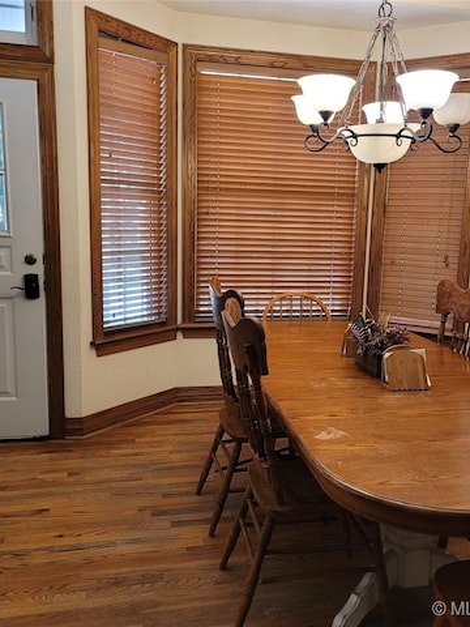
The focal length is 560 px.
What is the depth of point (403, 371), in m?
1.957
